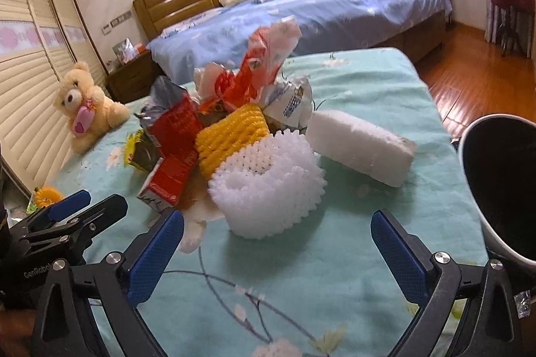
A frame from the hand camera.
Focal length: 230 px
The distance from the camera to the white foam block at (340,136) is 15.1 cm.
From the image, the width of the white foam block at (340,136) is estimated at 3.4 cm.
